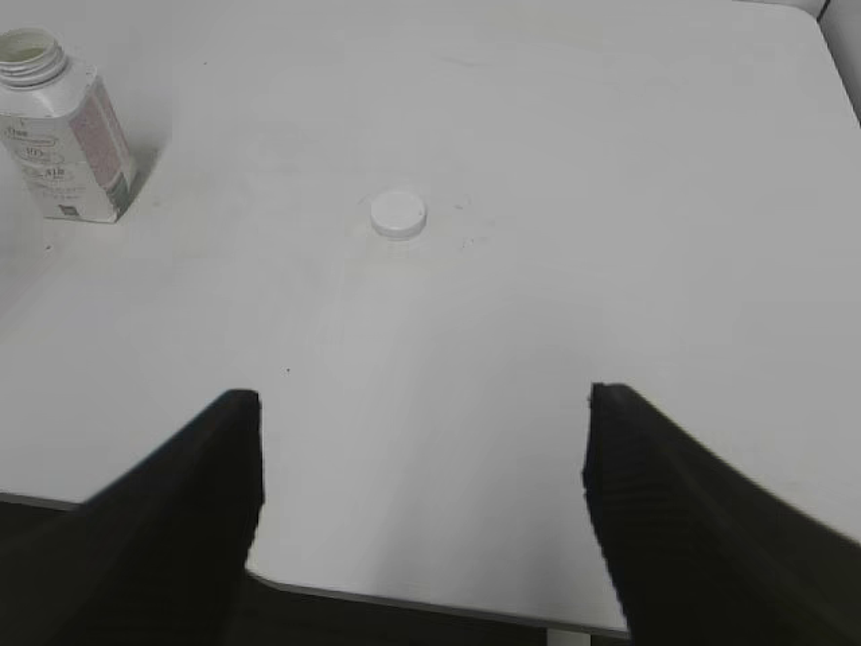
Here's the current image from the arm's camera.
Input: How far does the hand need to go straight ahead to be even with the white cap at (398, 211)?
A: 22.5 cm B: 14.4 cm C: 35.1 cm D: 9.3 cm
Output: C
Input: Along the gripper's pointing direction, would the bottle lie beyond a 21 cm advance?
A: Yes B: No
Output: A
Input: Is the white cap at (398, 211) left or right of the robot hand?
A: right B: left
Output: B
Input: Is the target, the bottle, left or right of where the fingers are?
A: right B: left
Output: B
